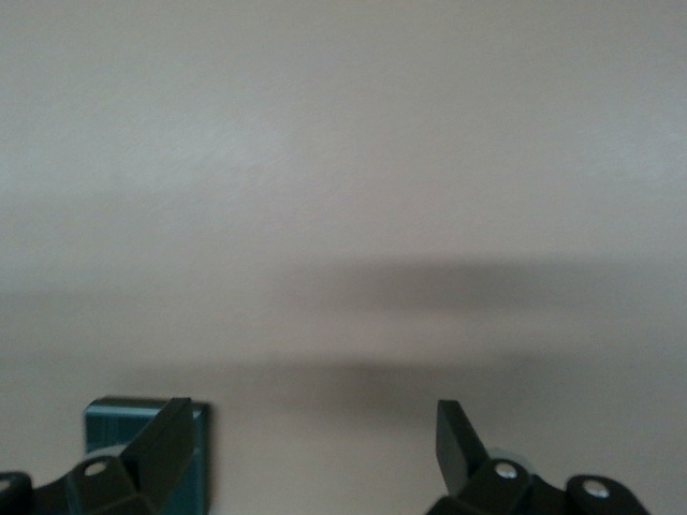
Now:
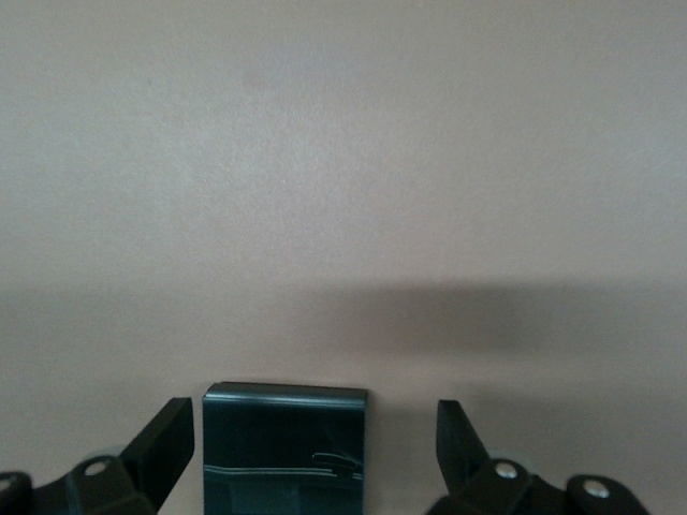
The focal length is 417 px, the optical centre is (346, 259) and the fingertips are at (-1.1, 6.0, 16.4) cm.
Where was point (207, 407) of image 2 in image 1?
[94, 418]
